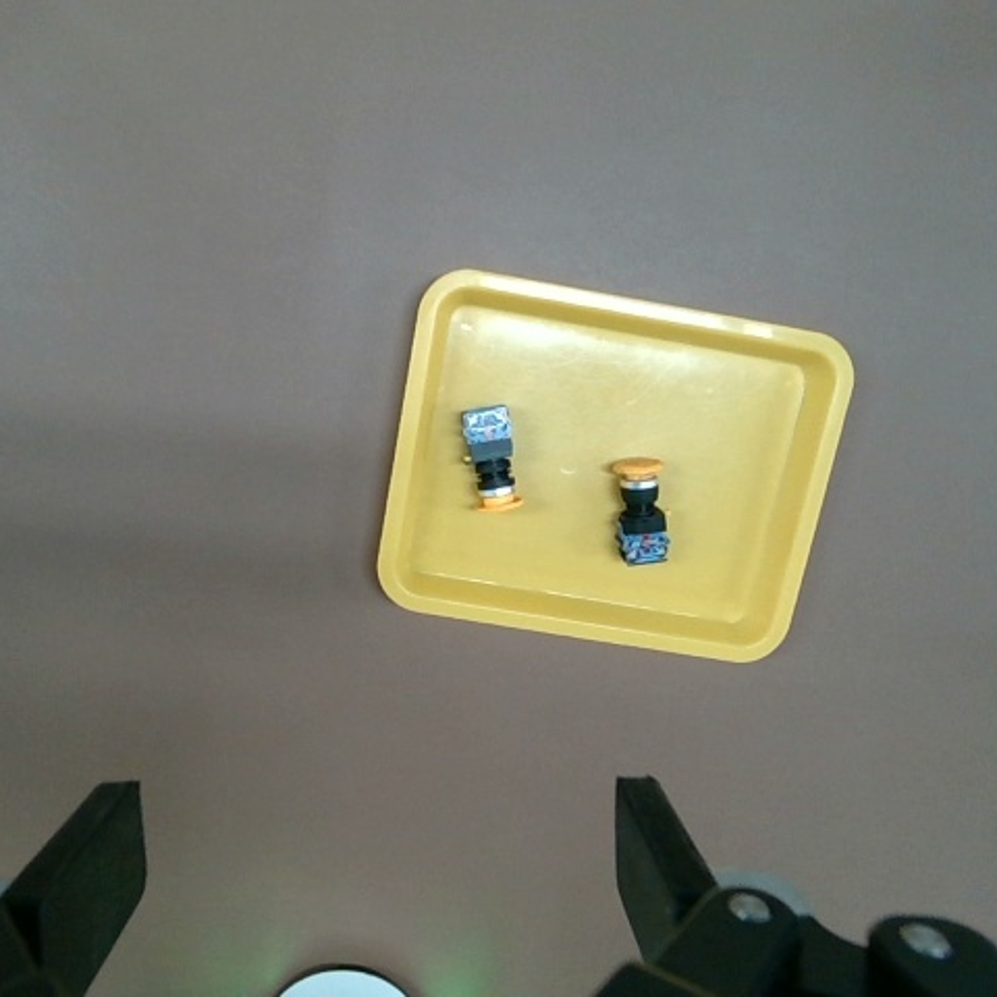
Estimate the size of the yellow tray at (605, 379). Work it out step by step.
True size ≈ 33.0 cm
Edge pixels: (399, 432), (818, 507)
Size in the image = √((818 - 399)² + (507 - 432)²) = 426 px
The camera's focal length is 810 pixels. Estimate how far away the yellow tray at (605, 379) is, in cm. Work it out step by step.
Distance from the camera = focal length × true size / size in the image = 810 × 33.0 / 426 = 62.7 cm
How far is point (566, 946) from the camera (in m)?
0.722
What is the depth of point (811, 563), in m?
0.656
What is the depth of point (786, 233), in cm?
60.6
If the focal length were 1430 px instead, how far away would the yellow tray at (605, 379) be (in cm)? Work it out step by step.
Distance from the camera = focal length × true size / size in the image = 1430 × 33.0 / 426 = 110.8 cm
